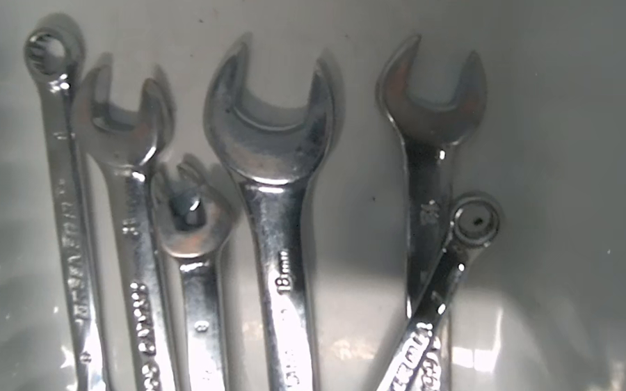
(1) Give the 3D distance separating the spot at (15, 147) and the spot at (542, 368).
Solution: 16.6cm.
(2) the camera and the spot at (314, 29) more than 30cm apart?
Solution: No.
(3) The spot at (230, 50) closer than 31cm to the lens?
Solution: Yes.
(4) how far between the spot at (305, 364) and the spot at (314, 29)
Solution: 9.0cm.
